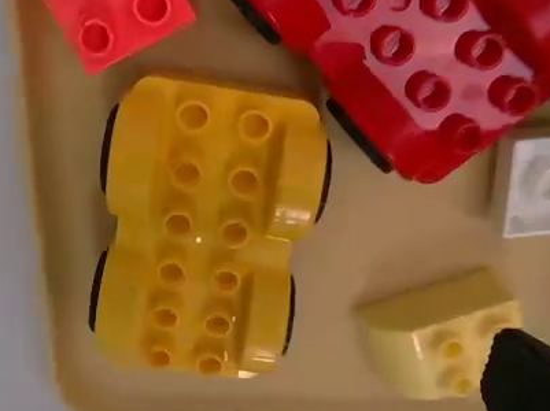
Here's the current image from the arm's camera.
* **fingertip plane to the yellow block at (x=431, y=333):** 6.2 centimetres
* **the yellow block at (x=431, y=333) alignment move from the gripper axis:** right: 6.6 centimetres, then down: 5.2 centimetres
